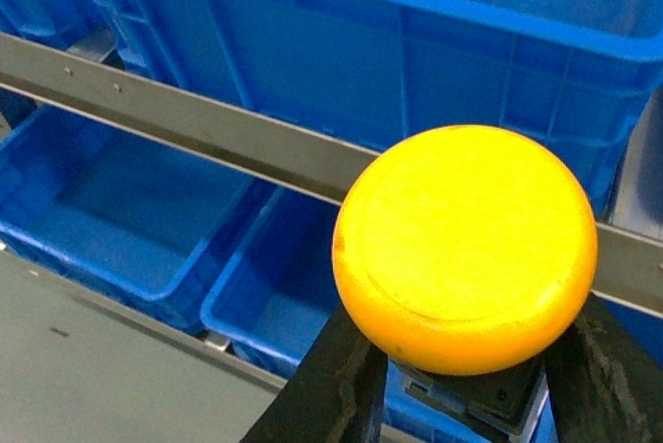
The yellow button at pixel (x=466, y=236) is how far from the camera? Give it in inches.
2.8 inches

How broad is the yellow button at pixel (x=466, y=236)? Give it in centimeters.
3.5 centimeters

